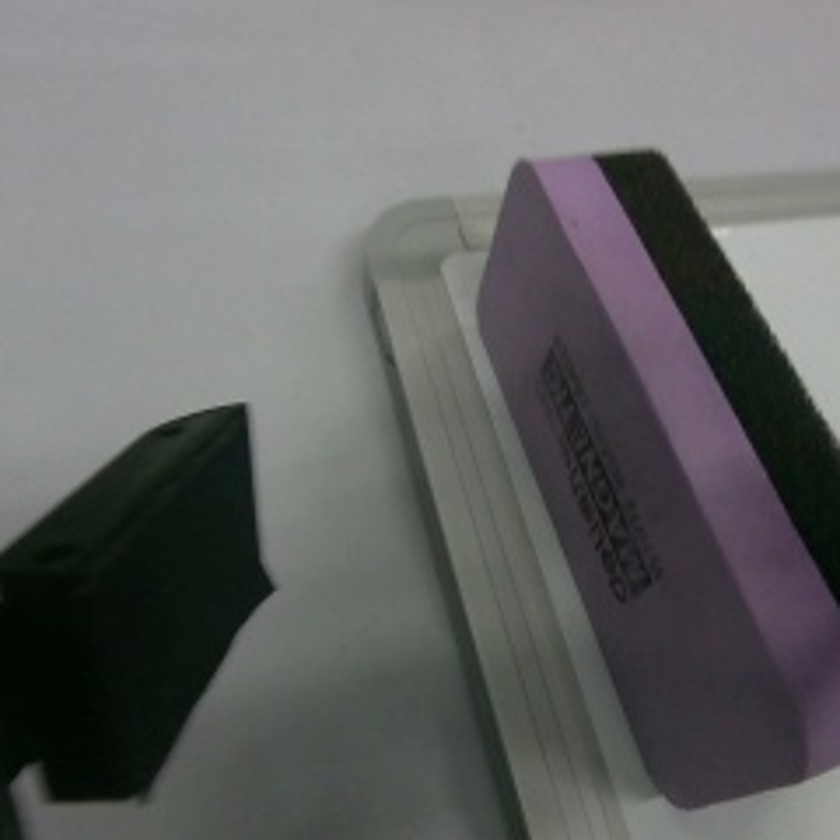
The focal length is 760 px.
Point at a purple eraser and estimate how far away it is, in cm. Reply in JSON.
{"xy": [743, 677], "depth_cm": 10.3}
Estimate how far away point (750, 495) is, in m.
0.107
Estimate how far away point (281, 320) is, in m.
0.180
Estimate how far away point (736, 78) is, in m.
0.264
